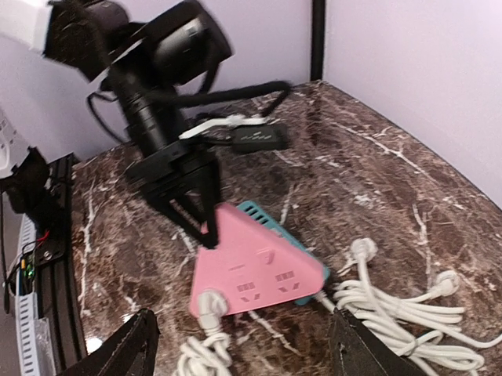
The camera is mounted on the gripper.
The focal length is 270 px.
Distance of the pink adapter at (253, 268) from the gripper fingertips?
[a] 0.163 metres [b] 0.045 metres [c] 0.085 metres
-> [a]
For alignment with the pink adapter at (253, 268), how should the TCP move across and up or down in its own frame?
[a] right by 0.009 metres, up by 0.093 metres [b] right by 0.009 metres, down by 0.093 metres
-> [b]
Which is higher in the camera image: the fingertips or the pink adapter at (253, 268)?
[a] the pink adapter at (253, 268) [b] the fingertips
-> [a]
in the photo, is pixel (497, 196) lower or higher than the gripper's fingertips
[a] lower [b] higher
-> [b]
